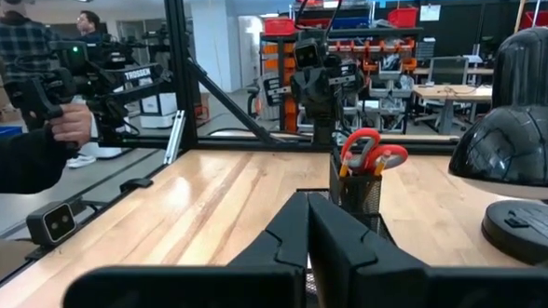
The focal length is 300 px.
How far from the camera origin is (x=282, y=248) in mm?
66

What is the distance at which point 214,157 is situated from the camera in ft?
2.45

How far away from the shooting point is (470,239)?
1.316ft

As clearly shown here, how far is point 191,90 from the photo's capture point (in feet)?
2.55

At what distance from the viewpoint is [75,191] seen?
8.779ft

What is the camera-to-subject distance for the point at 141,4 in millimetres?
4266

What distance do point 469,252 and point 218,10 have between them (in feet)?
16.29

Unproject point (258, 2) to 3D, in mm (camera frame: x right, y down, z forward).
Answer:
(-231, -2294, 4569)

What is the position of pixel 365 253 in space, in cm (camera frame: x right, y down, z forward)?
(1.9, 2.1, 6.3)

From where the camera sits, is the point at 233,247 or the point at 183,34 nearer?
the point at 233,247

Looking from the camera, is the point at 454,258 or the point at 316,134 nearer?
the point at 454,258

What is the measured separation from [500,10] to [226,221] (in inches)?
179.05

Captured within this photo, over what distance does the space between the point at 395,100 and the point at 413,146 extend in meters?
1.54

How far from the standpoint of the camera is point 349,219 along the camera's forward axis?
0.08m

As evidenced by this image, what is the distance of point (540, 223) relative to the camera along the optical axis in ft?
1.25

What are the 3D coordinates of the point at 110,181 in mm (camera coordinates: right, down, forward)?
(-1541, 263, 2868)

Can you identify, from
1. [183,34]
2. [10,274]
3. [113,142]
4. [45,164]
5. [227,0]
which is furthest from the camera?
[227,0]

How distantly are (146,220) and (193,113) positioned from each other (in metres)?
0.38

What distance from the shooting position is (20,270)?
37.7 cm

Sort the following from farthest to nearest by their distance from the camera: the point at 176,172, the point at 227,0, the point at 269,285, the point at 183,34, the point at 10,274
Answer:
1. the point at 227,0
2. the point at 183,34
3. the point at 176,172
4. the point at 10,274
5. the point at 269,285

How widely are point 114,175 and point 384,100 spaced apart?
252.1cm

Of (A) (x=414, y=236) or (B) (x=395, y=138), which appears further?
(B) (x=395, y=138)

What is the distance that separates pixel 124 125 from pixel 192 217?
54.7cm
